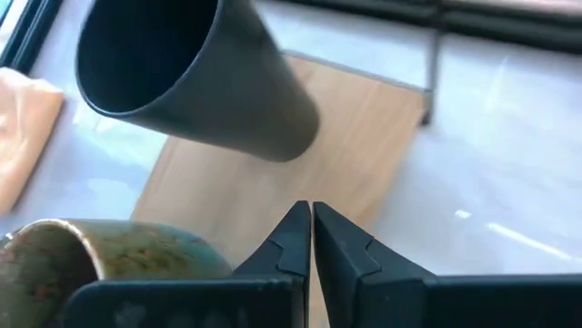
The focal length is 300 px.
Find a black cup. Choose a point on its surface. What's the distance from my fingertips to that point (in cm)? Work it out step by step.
Where the fingertips would meet: at (319, 215), depth ≈ 10.9 cm
Black cup: at (183, 87), depth ≈ 10.2 cm
Forward = object depth - fingertip depth = 10.2 - 10.9 = -0.7 cm
Right of the fingertips ≈ -4.8 cm
Down from the fingertips ≈ -4.5 cm
Straight-line distance = sqrt(forward^2 + right^2 + down^2) = sqrt((-0.7)^2 + (-4.8)^2 + (-4.5)^2) = 6.6 cm
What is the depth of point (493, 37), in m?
0.224
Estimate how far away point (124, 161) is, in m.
0.360
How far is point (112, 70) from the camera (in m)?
0.135
